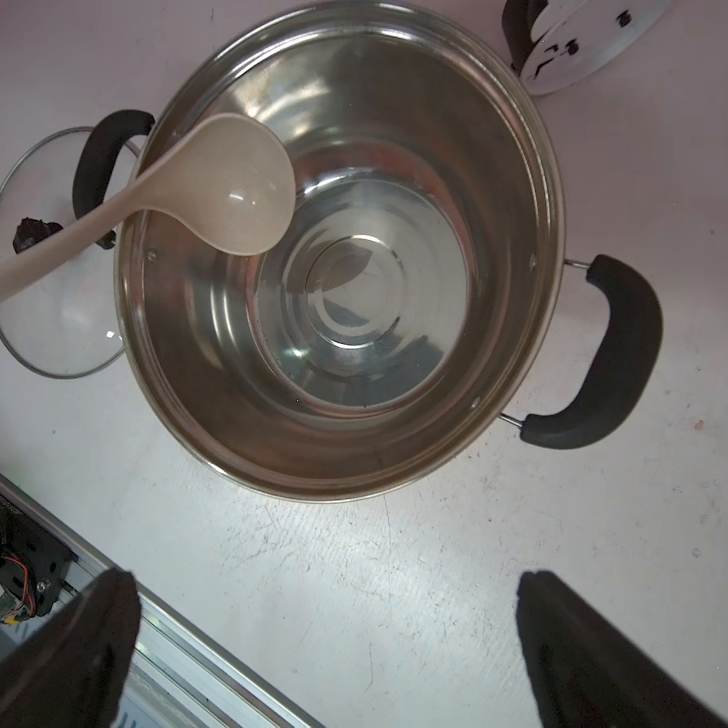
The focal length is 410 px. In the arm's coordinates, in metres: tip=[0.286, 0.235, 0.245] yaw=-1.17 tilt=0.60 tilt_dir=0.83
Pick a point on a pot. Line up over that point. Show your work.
Pot: at (327, 360)
Spot straight below the gripper: (400, 487)
Gap right in the image ≈ -0.077 m
Gap up in the image ≈ 0.073 m
Image right, in the arm's axes = (cos(yaw), sin(yaw)) = (cos(-1.17), sin(-1.17)) = (0.390, -0.921)
Image up, in the arm's axes = (-sin(yaw), cos(yaw)) = (0.921, 0.390)
Move = gap right · image right + gap up · image up = -0.077 · (0.390, -0.921) + 0.073 · (0.921, 0.390) = (0.037, 0.099) m
Target = tip + move = (0.286, 0.235) + (0.037, 0.099) = (0.323, 0.334) m
Distance to move = √(0.037² + 0.099²) = 0.106 m
Lined up before the move (within 0.02 m)? 0.106 ≥ 0.02, so no
